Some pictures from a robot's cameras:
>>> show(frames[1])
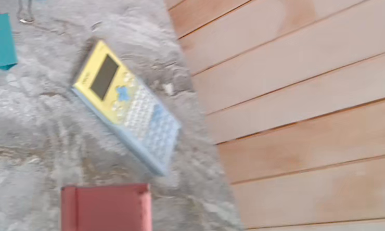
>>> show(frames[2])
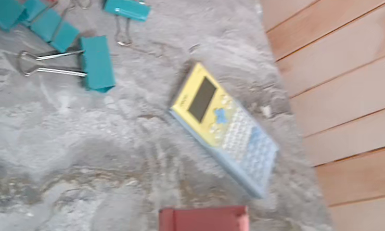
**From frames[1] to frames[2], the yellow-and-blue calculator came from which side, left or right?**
left

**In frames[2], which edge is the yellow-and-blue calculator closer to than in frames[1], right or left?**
right

